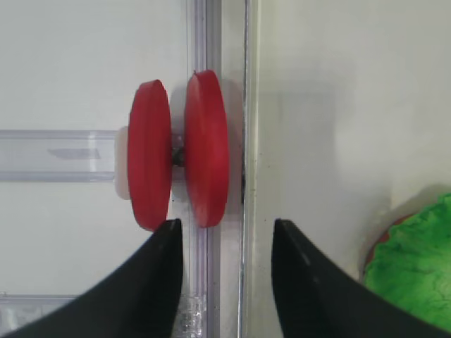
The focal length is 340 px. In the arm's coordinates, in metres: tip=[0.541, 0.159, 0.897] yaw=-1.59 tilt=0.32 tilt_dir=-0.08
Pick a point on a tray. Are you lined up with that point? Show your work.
Tray: pixel (248, 212)
Going straight down, the gripper lands at: (225, 207)
Offset right in the picture ≈ 0.017 m
Offset up in the picture ≈ -0.018 m
Picture right, in the arm's axes = (cos(yaw), sin(yaw)) = (cos(-1.59), sin(-1.59)) = (-0.019, -1.000)
Picture up, in the arm's axes = (-sin(yaw), cos(yaw)) = (1.000, -0.019)
Move = offset right × picture right + offset up × picture up = 0.017 × (-0.019, -1.000) + (-0.018) × (1.000, -0.019) = (-0.018, -0.017) m
New position = tip + move = (0.541, 0.159) + (-0.018, -0.017) = (0.523, 0.142) m
Length of the move = √((-0.018)² + (-0.017)²) = 0.025 m
Lined up (within 0.02 m)? 0.025 ≥ 0.02, so no
